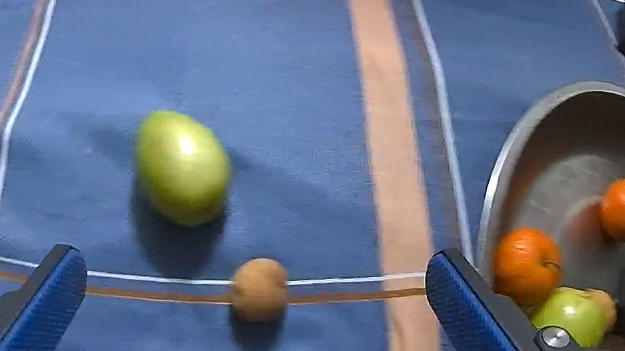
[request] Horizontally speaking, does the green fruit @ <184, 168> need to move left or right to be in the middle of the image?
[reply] right
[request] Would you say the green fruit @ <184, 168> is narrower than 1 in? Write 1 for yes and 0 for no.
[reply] 0
